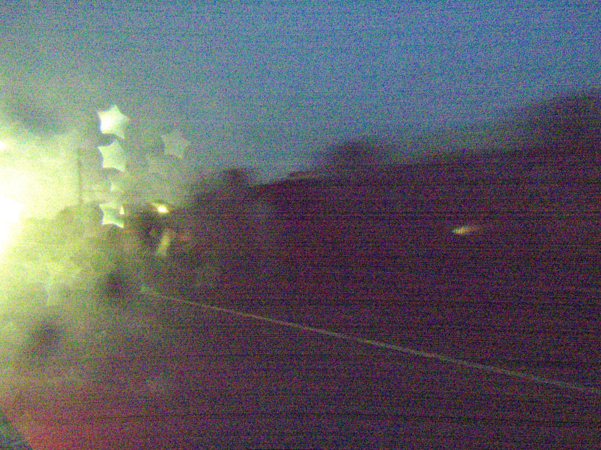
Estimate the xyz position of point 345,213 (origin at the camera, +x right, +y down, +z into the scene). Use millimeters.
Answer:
(831, -217, 7126)

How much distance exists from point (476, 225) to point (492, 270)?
2.19 ft

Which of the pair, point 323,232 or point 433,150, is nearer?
point 433,150

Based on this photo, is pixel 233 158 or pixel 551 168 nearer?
pixel 551 168

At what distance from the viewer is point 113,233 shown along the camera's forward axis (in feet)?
49.7

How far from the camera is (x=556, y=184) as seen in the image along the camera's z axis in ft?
16.6

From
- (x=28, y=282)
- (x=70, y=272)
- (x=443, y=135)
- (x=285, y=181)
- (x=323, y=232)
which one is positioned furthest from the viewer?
(x=70, y=272)

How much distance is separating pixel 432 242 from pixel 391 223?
0.75 m

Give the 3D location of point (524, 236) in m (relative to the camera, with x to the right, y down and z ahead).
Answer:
(3.08, 0.15, 5.28)

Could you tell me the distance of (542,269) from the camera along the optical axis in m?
5.11

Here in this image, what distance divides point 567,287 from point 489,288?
848mm

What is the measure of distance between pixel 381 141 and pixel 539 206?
2.75 meters

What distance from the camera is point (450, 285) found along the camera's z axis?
5497 millimetres

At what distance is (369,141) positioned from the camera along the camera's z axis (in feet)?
22.9

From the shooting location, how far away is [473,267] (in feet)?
18.7

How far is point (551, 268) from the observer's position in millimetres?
5088

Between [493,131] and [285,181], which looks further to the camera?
[285,181]

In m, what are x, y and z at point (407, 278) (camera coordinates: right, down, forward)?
(1.65, 0.82, 5.90)

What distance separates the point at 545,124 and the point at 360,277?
3463 millimetres

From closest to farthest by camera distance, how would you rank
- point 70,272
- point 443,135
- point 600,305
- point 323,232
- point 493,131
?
point 600,305 → point 493,131 → point 443,135 → point 323,232 → point 70,272

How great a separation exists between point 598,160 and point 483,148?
4.59 feet

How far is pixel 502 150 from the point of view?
542 centimetres

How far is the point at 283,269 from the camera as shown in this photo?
24.6ft
